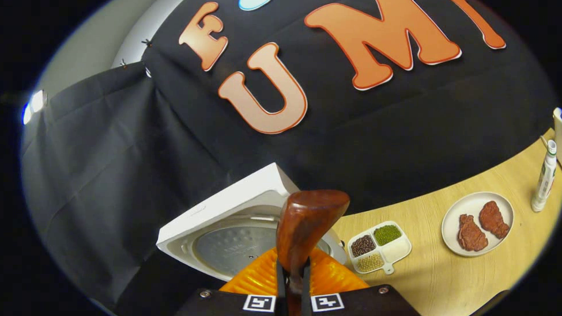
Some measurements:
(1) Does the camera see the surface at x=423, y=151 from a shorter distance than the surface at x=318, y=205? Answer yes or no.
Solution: no
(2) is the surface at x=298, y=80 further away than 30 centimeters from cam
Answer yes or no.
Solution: yes
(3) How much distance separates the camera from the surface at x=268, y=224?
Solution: roughly 16.6 centimeters
